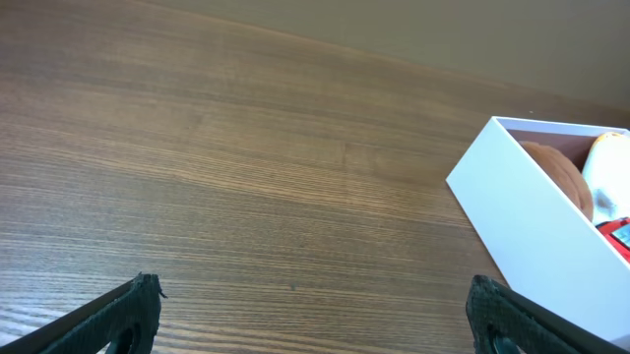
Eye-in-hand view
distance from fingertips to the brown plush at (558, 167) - 27.8 cm
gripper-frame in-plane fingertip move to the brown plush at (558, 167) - right: 20.9 cm and down: 4.0 cm
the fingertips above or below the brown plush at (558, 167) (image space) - below
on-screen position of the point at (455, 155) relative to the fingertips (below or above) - above
